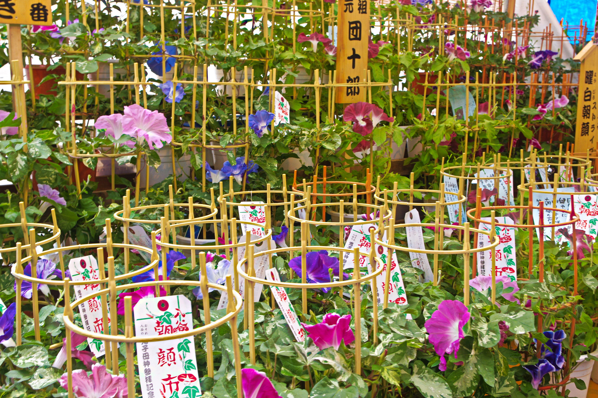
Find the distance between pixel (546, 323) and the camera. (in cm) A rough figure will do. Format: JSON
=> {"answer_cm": 138}
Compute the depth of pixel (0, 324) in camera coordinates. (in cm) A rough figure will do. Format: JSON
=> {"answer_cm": 121}
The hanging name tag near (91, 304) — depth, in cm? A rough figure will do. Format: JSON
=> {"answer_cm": 120}
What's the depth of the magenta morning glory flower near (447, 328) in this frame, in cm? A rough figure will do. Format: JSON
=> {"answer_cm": 120}
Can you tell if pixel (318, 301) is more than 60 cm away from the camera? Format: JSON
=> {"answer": true}
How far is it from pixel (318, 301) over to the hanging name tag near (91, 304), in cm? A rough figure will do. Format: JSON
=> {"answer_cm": 39}
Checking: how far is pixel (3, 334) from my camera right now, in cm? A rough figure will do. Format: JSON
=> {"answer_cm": 120}
